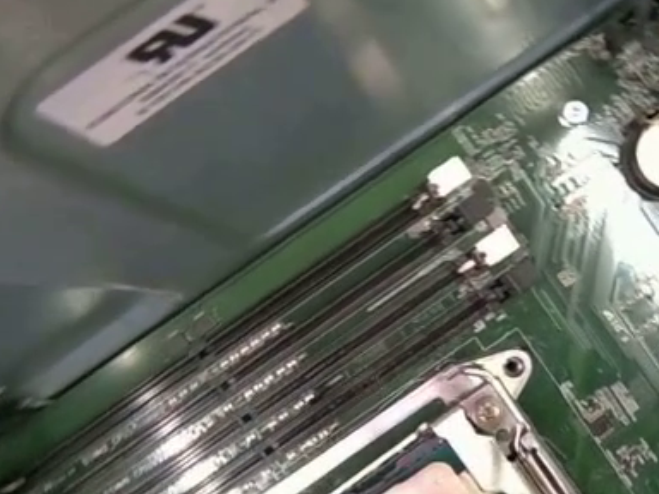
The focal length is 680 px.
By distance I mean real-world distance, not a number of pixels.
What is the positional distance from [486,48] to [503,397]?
8.6 centimetres

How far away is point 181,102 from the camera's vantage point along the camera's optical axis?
8.7 cm

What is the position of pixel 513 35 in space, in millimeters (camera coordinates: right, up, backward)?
(42, 48, -154)

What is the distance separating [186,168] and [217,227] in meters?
0.040

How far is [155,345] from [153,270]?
0.045 meters

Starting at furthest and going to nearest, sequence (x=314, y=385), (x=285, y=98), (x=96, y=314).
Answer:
(x=314, y=385) > (x=96, y=314) > (x=285, y=98)

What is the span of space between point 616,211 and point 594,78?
0.037 metres

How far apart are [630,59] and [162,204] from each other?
13.4 cm

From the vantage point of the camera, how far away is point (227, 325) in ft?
0.603

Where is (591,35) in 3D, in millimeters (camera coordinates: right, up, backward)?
(71, 57, -183)

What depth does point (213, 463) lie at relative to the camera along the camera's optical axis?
181 millimetres

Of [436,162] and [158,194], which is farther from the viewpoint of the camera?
[436,162]

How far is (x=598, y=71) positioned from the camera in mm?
181

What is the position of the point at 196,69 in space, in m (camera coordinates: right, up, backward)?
(-0.015, 0.021, -0.083)

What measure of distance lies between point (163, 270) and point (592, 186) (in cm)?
11.2

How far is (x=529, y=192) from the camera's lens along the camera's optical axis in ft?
0.592

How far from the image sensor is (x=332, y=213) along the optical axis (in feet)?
0.602

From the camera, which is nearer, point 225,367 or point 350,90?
point 350,90

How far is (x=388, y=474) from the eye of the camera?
0.172 m

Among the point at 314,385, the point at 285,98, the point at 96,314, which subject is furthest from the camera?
the point at 314,385

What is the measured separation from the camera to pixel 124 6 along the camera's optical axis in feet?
0.213

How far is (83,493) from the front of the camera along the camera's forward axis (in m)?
0.183

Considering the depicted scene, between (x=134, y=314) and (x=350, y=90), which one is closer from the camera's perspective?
(x=350, y=90)
